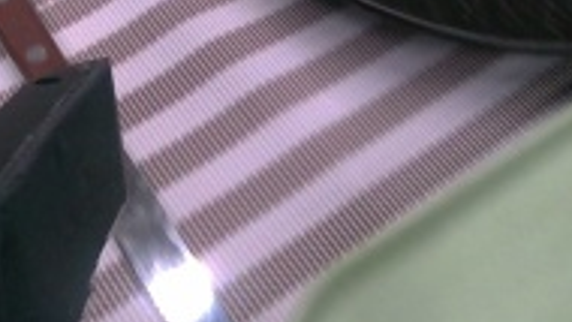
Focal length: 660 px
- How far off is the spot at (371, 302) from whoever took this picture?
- about 0.167 meters
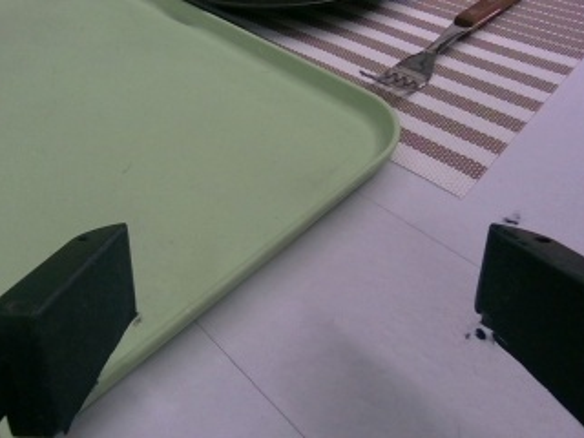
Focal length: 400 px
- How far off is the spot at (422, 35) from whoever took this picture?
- about 0.275 meters
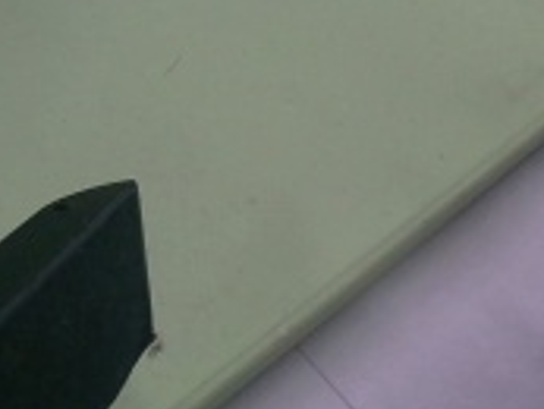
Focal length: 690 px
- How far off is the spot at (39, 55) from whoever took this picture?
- about 0.209 meters
